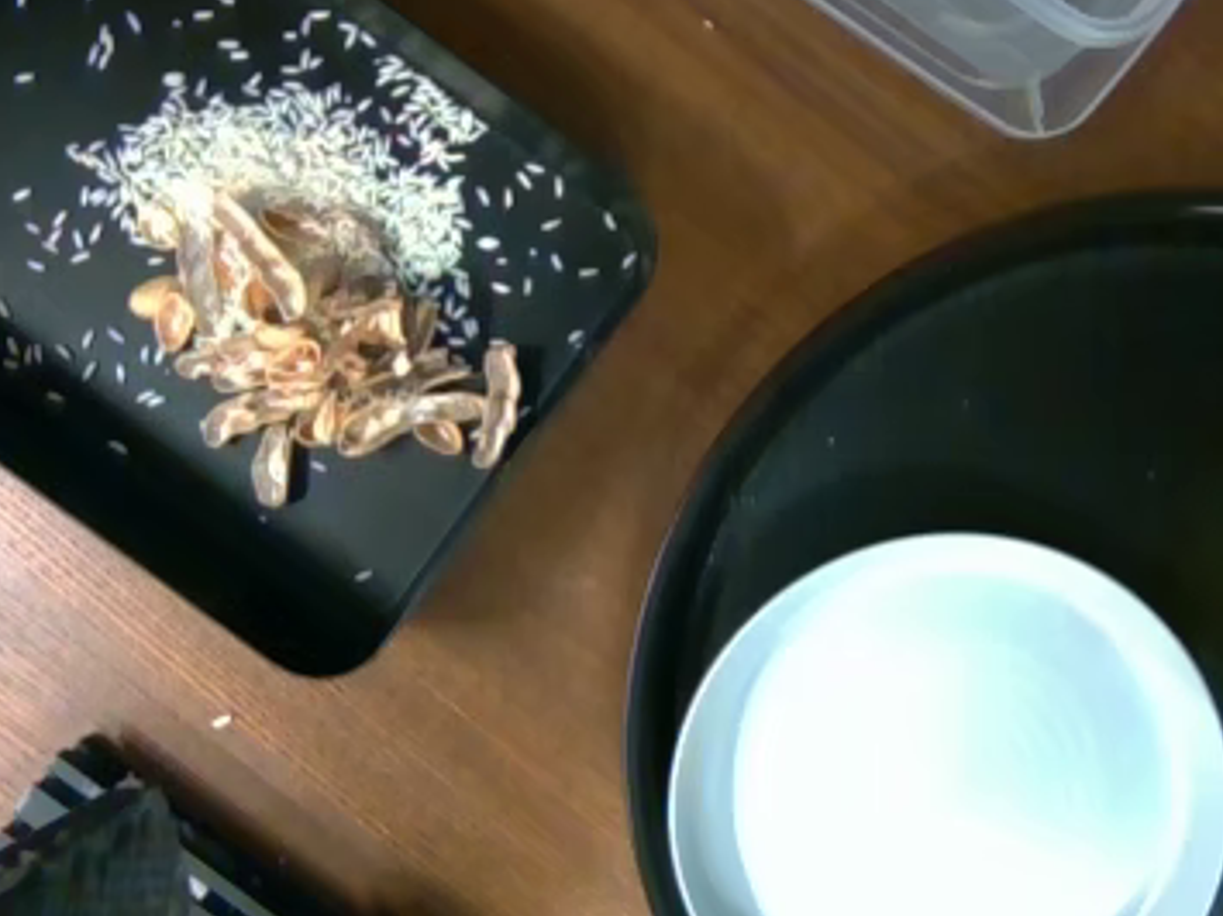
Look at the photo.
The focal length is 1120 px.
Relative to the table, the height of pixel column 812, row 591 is 1.9 cm.
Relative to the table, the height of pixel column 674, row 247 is 0.0 cm.
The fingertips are 29.4 cm off the table.
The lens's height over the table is 38.7 cm.
